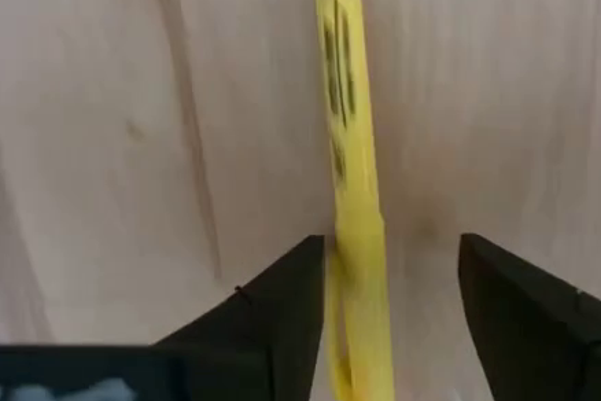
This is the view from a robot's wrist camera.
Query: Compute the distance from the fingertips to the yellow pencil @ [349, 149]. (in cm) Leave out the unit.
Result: 2.8
